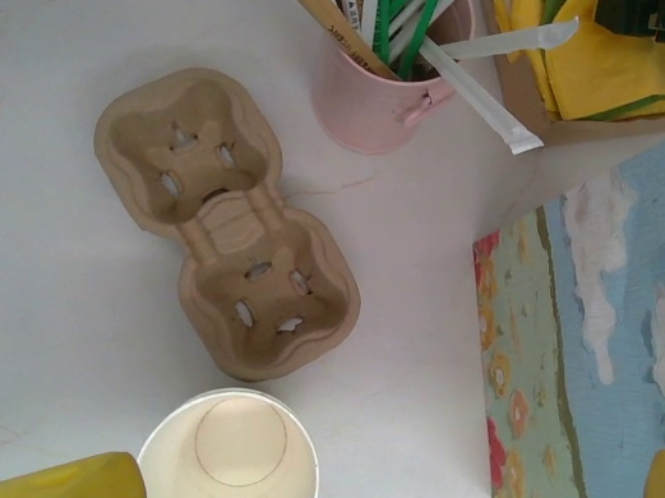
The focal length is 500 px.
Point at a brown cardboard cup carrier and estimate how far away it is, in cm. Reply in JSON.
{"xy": [186, 150], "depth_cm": 36.7}
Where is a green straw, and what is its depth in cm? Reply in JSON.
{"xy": [405, 70], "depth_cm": 35.3}
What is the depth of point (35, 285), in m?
0.34
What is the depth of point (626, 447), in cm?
23.1
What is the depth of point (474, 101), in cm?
25.5
